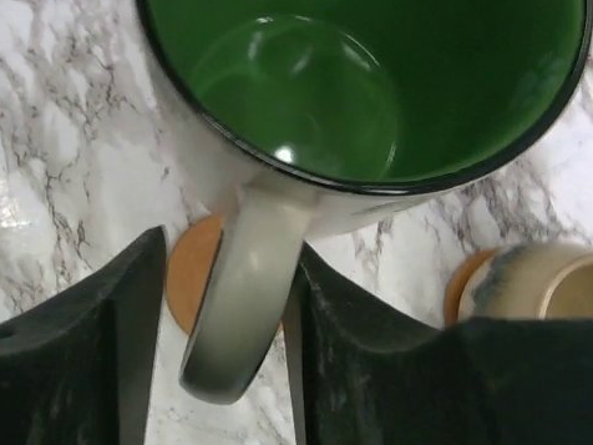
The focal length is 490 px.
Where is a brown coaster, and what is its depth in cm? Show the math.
Pixel: (452, 289)
Edges: (443, 316), (482, 251)
Apparent size = sqrt((482 - 443)^2 + (316 - 251)^2) = 76 px
Physical size ≈ 5.4 cm
Distance = focal length * physical size / apparent size = 490 * 5.4 / 76 = 34.8 cm
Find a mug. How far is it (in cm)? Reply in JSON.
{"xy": [344, 80], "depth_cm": 17.3}
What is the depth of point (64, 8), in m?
0.348
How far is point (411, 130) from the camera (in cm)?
16.5
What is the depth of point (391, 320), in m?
0.079
